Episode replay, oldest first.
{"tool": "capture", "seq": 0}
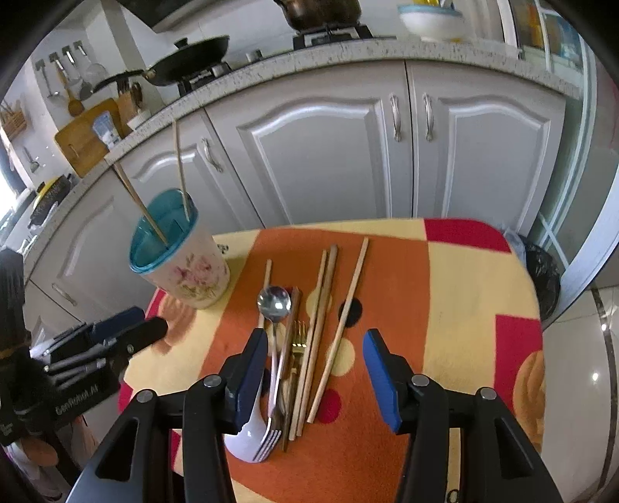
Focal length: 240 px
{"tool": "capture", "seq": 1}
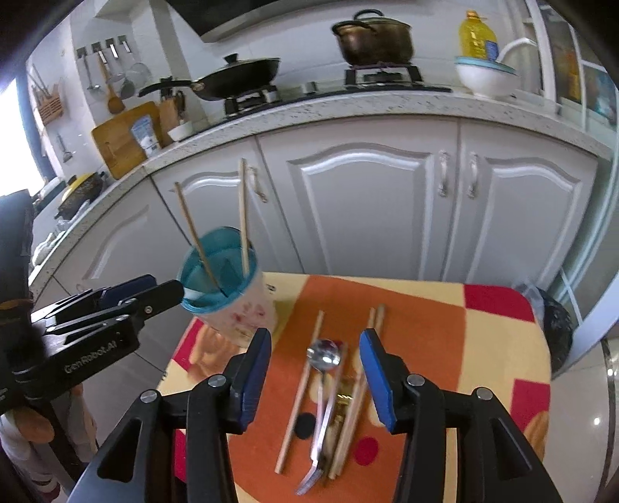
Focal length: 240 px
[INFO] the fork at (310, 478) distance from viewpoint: 188 mm
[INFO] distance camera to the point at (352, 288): 373 mm
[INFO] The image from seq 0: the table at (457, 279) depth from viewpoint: 248 mm
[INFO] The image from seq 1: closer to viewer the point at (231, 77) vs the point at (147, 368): the point at (231, 77)
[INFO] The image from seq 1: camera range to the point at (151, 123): 711 mm
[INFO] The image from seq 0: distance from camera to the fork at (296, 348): 251 mm
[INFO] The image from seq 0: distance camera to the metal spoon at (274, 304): 276 mm
